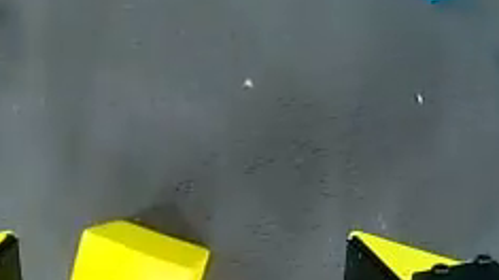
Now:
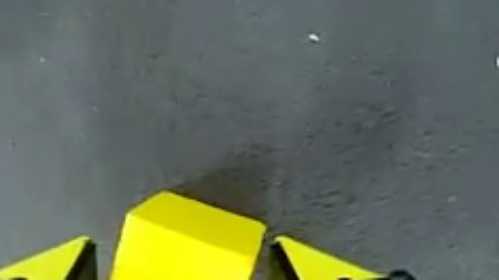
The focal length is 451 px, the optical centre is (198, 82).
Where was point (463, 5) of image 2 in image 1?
[386, 50]
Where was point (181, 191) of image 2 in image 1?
[134, 220]
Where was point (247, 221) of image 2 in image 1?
[192, 247]
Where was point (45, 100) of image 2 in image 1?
[16, 141]
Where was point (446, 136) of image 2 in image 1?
[373, 168]
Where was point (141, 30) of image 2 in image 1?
[100, 80]
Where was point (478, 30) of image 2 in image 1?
[400, 72]
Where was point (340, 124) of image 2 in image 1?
[274, 159]
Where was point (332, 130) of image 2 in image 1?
[266, 165]
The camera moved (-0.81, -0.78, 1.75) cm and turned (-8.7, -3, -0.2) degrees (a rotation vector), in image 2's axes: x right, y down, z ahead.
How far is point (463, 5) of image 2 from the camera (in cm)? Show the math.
Match in image 1: (386, 50)
Lens distortion: too large to triangulate
Estimated depth ≈ 10.6 cm
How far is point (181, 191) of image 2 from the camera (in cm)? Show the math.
Match in image 1: (134, 220)
Lens distortion: too large to triangulate
Estimated depth ≈ 12.1 cm
